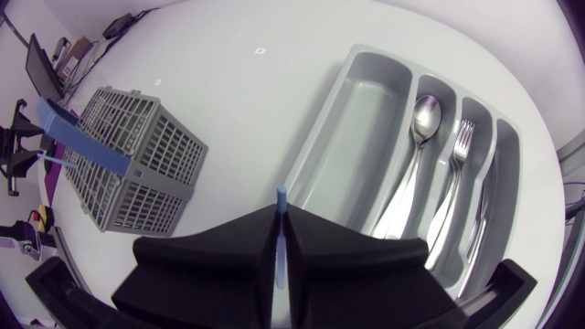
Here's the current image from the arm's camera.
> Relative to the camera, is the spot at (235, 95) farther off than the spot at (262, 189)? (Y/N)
Y.
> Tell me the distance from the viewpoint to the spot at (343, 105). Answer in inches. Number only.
9.9
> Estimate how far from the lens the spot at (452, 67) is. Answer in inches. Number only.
10.2
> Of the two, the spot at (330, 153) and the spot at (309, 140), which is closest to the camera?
spot at (309, 140)
